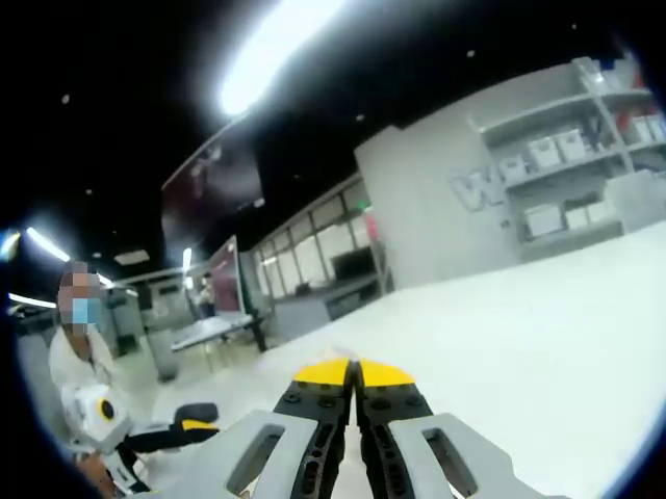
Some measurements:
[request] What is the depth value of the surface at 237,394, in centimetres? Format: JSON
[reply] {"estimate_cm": 35.8}
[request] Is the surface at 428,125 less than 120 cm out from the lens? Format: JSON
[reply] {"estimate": false}
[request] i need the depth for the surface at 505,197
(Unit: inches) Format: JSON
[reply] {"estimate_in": 58.6}
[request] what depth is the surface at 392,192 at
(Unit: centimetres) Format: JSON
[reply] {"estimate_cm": 273.1}
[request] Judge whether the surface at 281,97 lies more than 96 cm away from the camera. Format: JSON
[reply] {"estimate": true}
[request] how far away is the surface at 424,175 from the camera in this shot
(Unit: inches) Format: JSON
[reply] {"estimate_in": 99.2}
